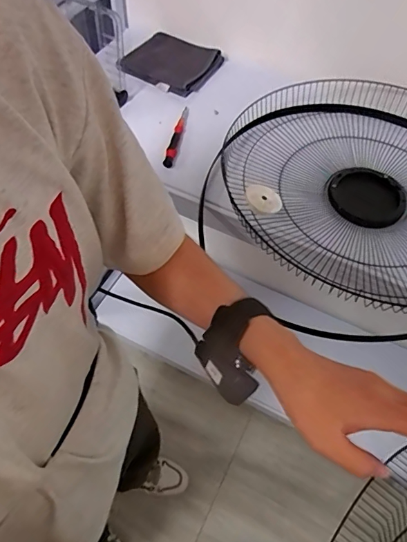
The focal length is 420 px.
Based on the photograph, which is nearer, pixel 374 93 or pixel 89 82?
pixel 89 82

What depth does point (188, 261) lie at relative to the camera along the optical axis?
0.427m

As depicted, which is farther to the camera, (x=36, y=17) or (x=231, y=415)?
(x=231, y=415)

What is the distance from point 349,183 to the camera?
0.725 meters

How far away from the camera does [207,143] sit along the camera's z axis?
1.026 meters

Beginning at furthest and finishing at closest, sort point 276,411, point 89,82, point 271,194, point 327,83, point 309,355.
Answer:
1. point 276,411
2. point 327,83
3. point 271,194
4. point 309,355
5. point 89,82

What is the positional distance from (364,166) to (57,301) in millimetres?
650

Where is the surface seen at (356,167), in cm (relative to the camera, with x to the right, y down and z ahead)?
(27.8, -18.8, 76.0)

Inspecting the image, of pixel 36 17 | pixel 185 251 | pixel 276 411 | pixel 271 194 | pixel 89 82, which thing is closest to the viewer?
pixel 36 17

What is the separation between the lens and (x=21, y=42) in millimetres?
248

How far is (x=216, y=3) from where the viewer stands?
0.881 m

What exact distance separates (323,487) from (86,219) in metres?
1.311

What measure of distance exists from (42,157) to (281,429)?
133.7 centimetres

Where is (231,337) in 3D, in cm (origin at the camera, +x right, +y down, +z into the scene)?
(2.6, 6.2, 39.0)

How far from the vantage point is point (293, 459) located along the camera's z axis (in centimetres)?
136.8

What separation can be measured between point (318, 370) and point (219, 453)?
1151 millimetres

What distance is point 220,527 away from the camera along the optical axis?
1.260 metres

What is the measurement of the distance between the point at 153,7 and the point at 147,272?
0.762 metres

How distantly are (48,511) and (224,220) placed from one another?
0.469 metres

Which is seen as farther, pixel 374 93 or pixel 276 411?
pixel 276 411

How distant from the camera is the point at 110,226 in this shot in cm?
39.7

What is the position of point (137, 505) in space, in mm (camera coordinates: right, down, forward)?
(-203, 718, 1291)

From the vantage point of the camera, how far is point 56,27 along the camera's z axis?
275mm
